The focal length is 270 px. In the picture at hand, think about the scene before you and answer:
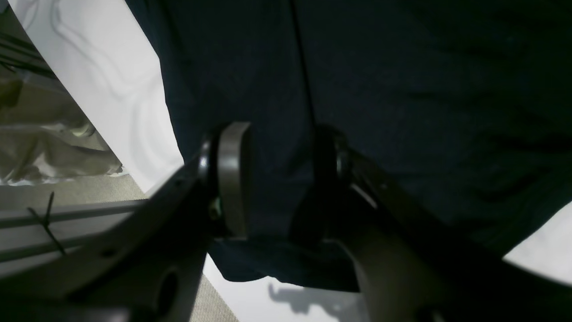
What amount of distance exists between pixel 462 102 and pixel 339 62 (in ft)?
0.389

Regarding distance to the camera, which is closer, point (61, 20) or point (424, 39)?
point (424, 39)

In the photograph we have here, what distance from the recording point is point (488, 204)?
0.241 meters

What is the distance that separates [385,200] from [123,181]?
142.9 cm

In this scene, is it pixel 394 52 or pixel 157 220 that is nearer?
pixel 157 220

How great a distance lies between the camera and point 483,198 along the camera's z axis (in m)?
0.242

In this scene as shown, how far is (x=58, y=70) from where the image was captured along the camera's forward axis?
0.372m

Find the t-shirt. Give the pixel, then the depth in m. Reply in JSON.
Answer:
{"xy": [433, 76], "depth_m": 0.254}

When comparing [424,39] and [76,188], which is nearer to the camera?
[424,39]

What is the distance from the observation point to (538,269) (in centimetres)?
23.4

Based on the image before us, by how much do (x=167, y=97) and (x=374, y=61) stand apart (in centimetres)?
23.4

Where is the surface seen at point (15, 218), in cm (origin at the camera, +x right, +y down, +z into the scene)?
(-22.6, 4.8, 22.1)

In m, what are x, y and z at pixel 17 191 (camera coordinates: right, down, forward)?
(-1.483, 0.169, 1.467)

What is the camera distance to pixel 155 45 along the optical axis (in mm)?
327

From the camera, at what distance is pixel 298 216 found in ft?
0.931

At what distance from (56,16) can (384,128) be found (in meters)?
0.469

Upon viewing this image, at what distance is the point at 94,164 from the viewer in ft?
3.497

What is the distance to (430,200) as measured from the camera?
25.2 centimetres
